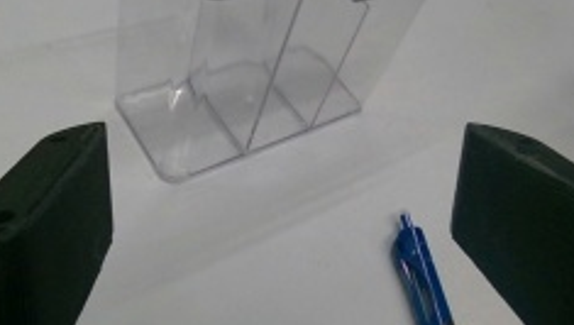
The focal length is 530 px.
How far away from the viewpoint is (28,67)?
255 mm

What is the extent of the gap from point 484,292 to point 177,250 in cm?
14.1

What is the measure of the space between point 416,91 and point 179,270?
0.613 ft

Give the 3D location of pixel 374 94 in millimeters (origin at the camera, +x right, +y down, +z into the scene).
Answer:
(51, -40, 315)

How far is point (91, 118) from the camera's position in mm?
247

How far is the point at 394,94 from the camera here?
0.320 meters

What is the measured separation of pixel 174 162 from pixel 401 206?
0.375 ft

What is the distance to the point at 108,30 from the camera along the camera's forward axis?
0.286 m

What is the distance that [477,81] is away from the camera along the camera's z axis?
0.350m

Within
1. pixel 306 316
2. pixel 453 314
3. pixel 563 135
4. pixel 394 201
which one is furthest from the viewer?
pixel 563 135

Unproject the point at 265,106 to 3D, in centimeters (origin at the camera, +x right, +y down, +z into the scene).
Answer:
(-1.0, -2.5, 23.3)

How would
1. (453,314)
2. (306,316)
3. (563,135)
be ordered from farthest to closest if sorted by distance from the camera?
(563,135) → (453,314) → (306,316)

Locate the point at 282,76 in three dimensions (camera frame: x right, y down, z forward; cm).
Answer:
(-0.2, -3.6, 22.1)

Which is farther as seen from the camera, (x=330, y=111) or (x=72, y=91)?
(x=330, y=111)

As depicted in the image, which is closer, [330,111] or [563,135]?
[330,111]

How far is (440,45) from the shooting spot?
36.4 centimetres

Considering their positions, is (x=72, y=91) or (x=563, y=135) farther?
(x=563, y=135)

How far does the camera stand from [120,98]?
24.7 centimetres

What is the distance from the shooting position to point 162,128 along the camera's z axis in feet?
0.721

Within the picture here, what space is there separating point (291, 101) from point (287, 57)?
1.37 inches

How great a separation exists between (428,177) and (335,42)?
0.098m

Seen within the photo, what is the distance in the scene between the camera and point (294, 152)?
0.884 ft
